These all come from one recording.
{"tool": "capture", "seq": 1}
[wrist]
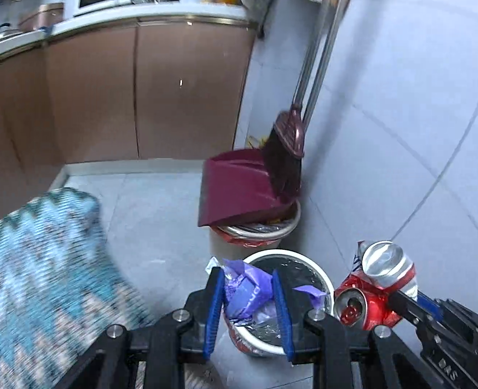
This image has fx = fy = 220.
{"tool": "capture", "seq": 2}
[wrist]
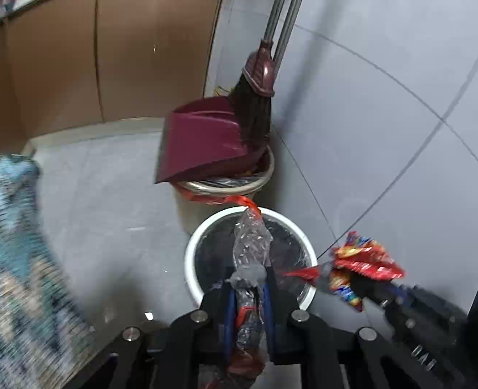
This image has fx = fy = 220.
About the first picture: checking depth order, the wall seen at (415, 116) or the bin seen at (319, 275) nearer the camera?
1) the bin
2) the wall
2)

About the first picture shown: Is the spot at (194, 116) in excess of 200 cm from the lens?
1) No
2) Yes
1)

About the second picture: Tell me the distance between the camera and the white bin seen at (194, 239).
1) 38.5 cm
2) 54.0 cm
1)

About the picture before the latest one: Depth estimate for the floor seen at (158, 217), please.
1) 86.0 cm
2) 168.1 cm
1)

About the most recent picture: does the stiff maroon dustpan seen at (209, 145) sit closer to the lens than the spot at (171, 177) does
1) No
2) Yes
1)

